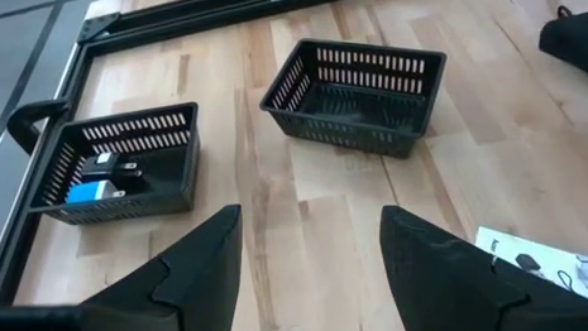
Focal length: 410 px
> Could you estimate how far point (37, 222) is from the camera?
In camera coordinates, point (37, 222) has a depth of 412 mm.
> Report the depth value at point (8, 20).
The distance from the camera to point (8, 20) is 2605 mm.
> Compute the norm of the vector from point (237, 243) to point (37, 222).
distance from point (237, 243) to point (37, 222) is roughly 411 mm
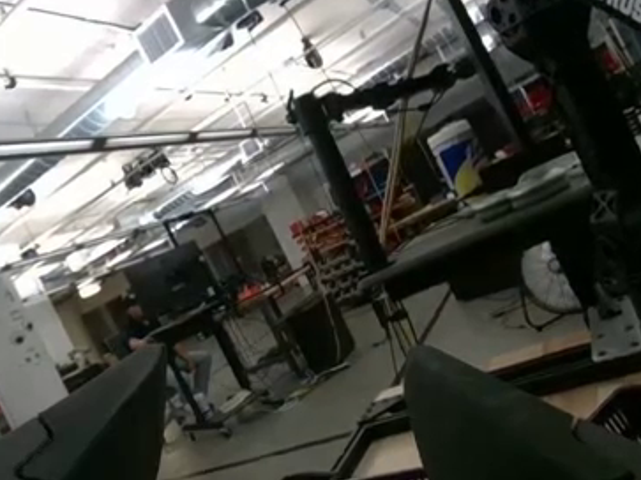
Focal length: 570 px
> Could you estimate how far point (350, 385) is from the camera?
In camera coordinates, point (350, 385) has a depth of 4156 mm.
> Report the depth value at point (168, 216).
The distance from the camera to point (168, 216) is 5029 mm.
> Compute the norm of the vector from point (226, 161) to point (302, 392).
distance from point (226, 161) to point (302, 392) is roughly 2144 mm
